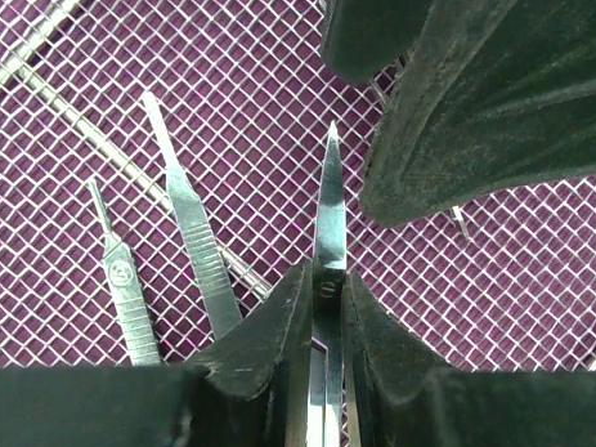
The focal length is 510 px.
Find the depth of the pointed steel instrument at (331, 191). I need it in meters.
0.145 meters.

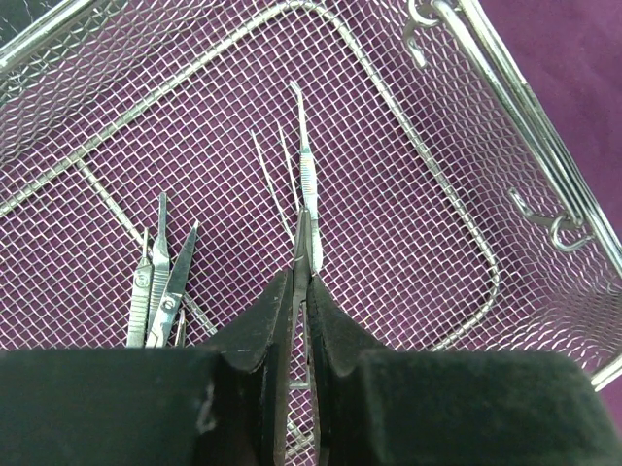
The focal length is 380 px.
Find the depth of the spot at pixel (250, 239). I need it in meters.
0.210 meters.

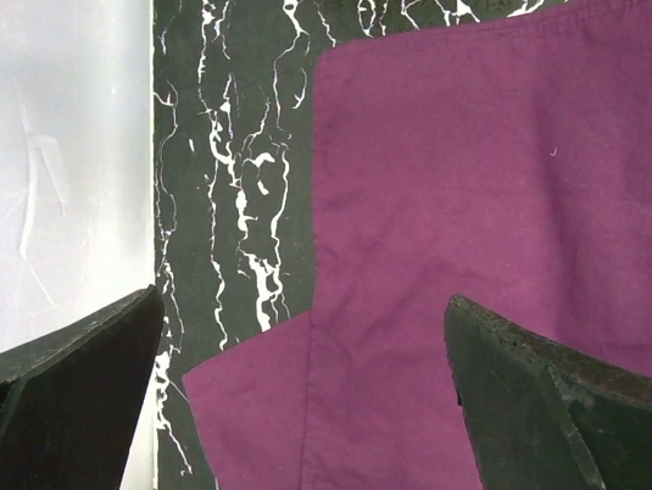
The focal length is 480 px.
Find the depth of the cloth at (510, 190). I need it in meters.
0.282 meters.

